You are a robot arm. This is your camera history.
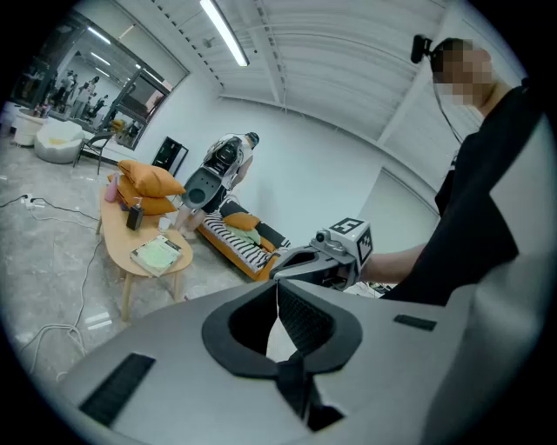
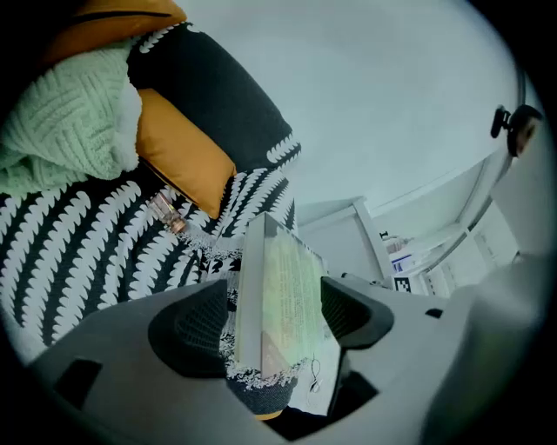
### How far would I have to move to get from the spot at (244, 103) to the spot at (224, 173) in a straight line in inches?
7.8

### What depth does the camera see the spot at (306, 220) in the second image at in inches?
29.7

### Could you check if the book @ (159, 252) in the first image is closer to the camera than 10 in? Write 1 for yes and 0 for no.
0

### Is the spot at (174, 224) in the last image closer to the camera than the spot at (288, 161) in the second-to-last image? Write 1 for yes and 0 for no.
1

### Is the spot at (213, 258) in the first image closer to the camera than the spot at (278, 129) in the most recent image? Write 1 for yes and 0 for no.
0

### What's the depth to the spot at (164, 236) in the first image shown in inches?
25.9

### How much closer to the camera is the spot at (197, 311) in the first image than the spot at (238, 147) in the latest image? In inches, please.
11.0

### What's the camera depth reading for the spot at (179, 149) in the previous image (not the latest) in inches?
93.4

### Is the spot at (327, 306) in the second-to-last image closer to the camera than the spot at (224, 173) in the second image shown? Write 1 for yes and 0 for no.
1

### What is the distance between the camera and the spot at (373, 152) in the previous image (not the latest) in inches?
66.4

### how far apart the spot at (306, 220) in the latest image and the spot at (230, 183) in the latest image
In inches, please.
19.3

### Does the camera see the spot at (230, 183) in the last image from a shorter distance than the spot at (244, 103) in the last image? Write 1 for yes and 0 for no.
0

